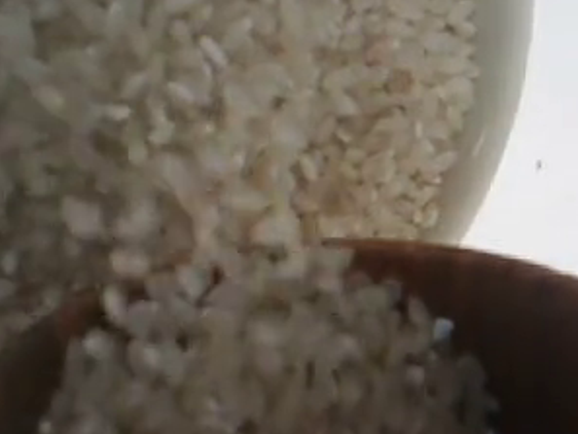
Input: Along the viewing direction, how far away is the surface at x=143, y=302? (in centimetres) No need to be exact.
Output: About 11 cm
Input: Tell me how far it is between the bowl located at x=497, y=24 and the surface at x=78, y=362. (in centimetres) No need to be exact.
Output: About 8 cm
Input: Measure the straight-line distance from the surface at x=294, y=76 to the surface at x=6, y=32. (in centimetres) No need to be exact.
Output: About 4 cm
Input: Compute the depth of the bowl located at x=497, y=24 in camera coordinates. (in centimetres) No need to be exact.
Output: About 15 cm
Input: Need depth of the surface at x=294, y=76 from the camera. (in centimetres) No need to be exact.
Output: About 14 cm
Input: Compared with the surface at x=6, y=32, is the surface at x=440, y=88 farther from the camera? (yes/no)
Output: Yes
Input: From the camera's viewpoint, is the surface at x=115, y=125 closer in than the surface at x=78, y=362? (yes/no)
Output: No
